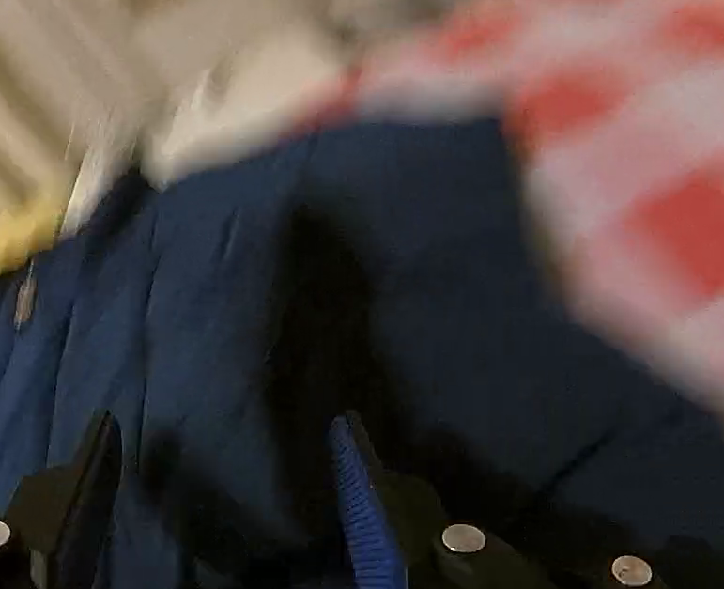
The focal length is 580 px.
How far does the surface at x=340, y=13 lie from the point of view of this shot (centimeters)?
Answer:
75.2 centimeters
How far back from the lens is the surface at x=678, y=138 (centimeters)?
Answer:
21.8 centimeters
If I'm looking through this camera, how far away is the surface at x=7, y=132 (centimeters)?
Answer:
89.8 centimeters
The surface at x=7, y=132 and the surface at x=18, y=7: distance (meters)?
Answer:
0.243 meters
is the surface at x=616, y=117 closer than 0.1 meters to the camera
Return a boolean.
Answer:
false
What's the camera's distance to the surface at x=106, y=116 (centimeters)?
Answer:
99.1 centimeters
